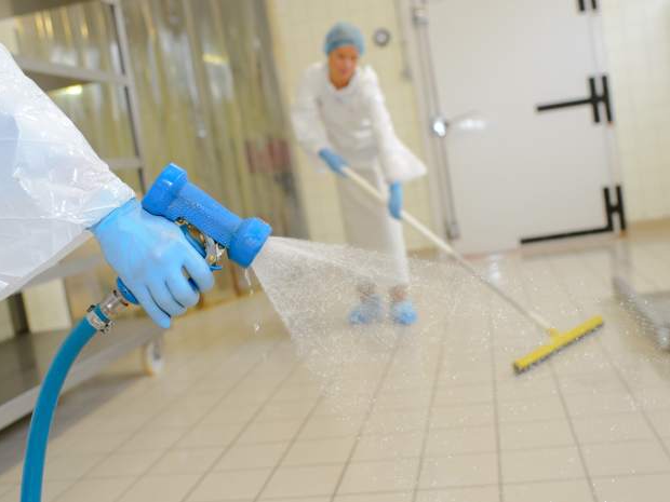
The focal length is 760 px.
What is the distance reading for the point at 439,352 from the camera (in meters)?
1.99

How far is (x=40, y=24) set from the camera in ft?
15.5

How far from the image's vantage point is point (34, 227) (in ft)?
3.31

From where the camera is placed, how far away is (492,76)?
17.0 feet

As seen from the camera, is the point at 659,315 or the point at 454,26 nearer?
the point at 659,315

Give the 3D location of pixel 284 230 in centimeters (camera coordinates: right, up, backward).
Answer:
(-35, 14, -540)

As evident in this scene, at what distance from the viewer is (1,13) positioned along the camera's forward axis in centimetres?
322

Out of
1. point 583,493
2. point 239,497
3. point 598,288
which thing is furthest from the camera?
point 598,288

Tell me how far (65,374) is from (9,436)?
186cm

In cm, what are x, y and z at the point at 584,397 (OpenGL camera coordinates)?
(70, -41, -215)

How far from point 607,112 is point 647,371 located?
10.8 feet

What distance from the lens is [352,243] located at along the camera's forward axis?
3.88m

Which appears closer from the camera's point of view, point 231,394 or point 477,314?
point 477,314

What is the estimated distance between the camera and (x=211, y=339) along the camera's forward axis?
13.0 feet

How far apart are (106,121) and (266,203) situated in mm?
1234

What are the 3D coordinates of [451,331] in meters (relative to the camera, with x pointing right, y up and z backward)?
(0.28, -0.19, -1.83)

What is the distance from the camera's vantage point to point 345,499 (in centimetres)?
180

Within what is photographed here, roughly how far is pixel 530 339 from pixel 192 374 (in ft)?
4.82

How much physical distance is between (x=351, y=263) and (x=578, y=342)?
1.47m

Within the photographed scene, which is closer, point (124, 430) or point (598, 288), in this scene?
point (124, 430)

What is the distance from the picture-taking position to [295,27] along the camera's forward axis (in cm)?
553

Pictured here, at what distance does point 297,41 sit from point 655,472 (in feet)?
14.7

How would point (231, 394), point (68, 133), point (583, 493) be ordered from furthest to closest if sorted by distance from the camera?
point (231, 394) → point (583, 493) → point (68, 133)
